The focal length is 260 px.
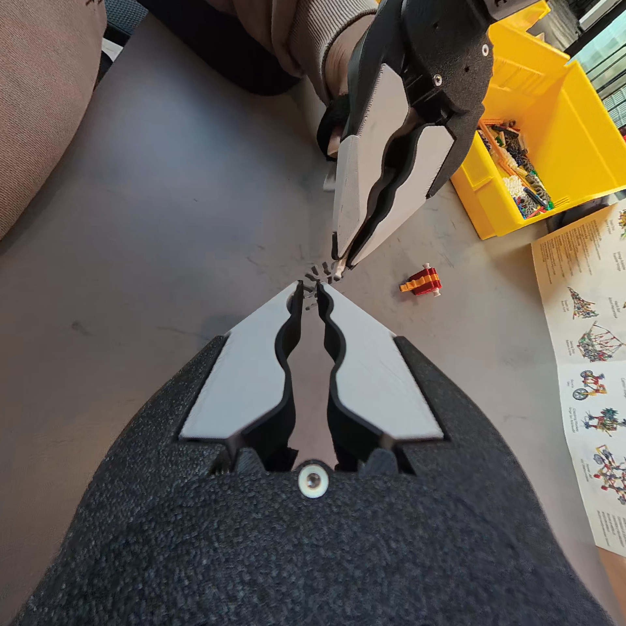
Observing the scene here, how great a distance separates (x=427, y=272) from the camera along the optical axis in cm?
23.9

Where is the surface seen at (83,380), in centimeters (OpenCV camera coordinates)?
(-11.6, 3.4, 13.3)

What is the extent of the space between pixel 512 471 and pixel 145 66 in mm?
311

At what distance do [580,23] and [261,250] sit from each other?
7.370 meters

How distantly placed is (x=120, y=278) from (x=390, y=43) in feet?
0.638

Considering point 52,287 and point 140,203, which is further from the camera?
point 140,203

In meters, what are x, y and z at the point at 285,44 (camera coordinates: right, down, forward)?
(-0.024, -0.227, 0.222)

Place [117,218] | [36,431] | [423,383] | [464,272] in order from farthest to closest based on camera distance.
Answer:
[464,272], [117,218], [36,431], [423,383]

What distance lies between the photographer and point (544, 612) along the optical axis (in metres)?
0.038

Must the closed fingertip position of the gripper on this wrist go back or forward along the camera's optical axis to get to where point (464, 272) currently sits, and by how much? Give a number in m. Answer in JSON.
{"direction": "forward", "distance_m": 0.151}

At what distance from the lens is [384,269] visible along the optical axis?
249 millimetres

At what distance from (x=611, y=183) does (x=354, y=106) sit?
522mm

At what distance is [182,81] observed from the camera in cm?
20.8

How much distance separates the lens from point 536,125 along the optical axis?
0.452m

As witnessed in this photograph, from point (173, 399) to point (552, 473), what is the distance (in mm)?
376

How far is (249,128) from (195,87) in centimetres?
4.8

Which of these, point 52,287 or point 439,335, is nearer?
point 52,287

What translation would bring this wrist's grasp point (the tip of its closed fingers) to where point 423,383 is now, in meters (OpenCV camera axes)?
(0.033, 0.035, -0.075)

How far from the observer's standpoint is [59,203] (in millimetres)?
149

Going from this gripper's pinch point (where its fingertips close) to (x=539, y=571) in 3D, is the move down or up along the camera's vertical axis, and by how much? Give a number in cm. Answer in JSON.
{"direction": "down", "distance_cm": 5.7}

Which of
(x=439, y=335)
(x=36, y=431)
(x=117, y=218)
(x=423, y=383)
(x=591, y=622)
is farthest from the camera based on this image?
(x=439, y=335)

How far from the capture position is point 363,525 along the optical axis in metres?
0.046

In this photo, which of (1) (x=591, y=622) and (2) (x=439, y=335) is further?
(2) (x=439, y=335)

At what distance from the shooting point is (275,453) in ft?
0.533

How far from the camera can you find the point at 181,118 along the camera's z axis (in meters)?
0.198

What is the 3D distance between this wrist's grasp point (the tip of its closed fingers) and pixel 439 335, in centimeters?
16.5

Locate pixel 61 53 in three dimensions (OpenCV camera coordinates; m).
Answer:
(-0.132, -0.136, 0.138)
